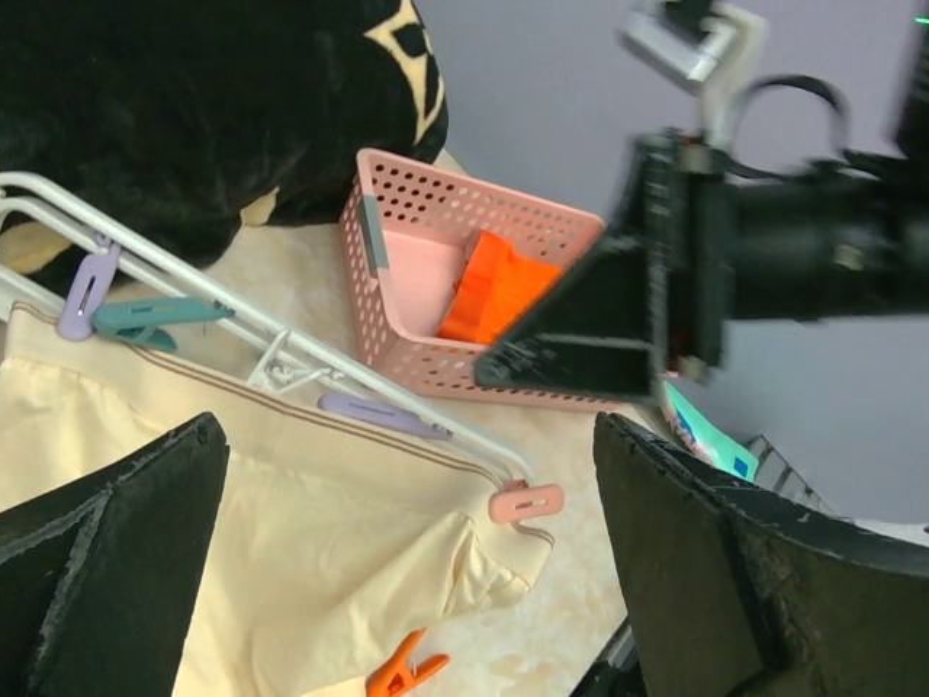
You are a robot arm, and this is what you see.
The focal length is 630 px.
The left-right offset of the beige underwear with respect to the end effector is 0.023 m left.
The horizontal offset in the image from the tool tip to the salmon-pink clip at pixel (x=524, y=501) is 0.057 m right.
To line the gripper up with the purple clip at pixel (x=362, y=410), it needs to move 0.025 m left.
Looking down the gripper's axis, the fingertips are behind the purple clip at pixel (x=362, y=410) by 0.109 m.
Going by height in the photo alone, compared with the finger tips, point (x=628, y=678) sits lower.
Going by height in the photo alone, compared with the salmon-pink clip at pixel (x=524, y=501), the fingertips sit higher.
